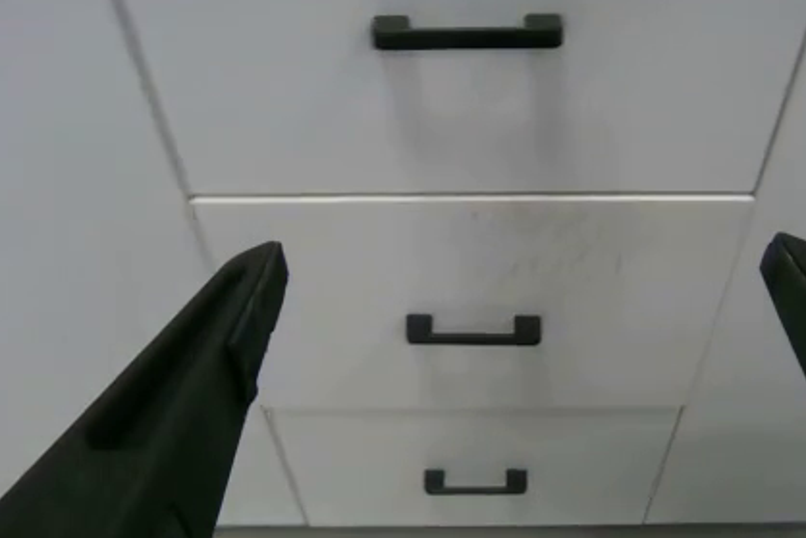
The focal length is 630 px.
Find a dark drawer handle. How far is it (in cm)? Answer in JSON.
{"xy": [513, 488], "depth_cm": 62.7}
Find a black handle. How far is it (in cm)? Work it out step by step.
Location: (538, 35)
Endpoints: (373, 33), (561, 31)
Apparent size = sqrt((561 - 373)**2 + (33 - 31)**2) = 188 px
Physical size ~ 10.1 cm
Depth = focal length * physical size / apparent size = 630 * 10.1 / 188 = 33.8 cm
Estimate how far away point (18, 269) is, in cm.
45.8
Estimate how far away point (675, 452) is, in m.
0.61
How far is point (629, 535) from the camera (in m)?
0.78
